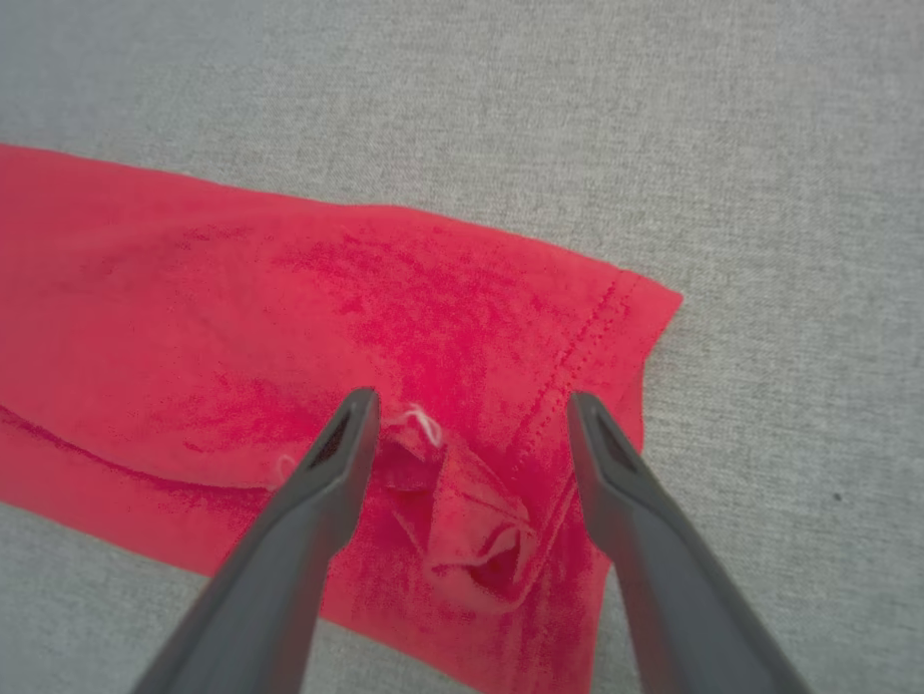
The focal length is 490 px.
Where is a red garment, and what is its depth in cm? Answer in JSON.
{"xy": [127, 322], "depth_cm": 17.0}
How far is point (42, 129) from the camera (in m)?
0.218
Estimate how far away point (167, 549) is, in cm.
15.5
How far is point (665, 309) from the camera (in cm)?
13.2
